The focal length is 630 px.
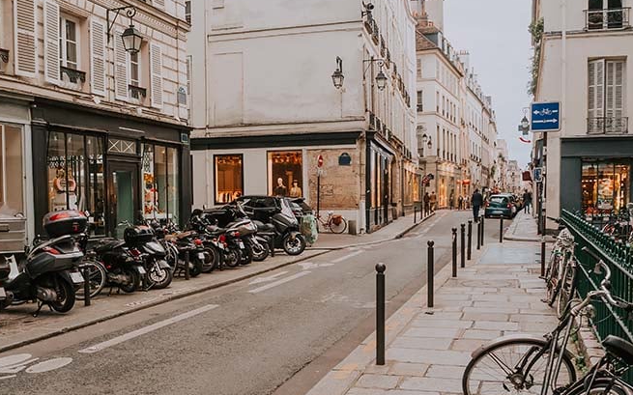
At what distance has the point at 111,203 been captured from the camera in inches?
659

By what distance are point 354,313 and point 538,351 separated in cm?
499

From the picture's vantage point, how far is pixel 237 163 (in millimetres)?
28097

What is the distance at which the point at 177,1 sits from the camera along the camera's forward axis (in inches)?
788

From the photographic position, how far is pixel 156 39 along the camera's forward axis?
61.7 ft

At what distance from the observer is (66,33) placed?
15.5m

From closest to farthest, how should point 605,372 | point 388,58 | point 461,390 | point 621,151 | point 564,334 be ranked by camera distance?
point 605,372 → point 564,334 → point 461,390 → point 621,151 → point 388,58

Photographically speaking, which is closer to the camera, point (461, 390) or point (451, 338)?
point (461, 390)

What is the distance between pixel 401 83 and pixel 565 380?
3742 cm

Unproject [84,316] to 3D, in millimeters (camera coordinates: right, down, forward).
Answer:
(-3339, 1711, 8953)

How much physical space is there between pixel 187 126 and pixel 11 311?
11.9 meters

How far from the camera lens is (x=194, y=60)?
2843 centimetres

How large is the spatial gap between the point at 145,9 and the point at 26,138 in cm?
620

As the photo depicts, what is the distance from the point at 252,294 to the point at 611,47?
1752 cm

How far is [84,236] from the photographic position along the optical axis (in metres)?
10.2

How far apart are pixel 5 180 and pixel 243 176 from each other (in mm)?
15007

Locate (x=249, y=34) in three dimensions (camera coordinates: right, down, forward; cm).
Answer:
(-296, -723, 2776)

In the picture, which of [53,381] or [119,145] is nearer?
[53,381]

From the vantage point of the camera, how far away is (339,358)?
270 inches

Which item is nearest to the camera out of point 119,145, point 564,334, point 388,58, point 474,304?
point 564,334

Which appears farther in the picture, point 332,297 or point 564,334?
point 332,297

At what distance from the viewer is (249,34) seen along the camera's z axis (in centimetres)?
2776

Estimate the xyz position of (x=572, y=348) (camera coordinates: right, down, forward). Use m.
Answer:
(2.46, 1.45, 6.14)
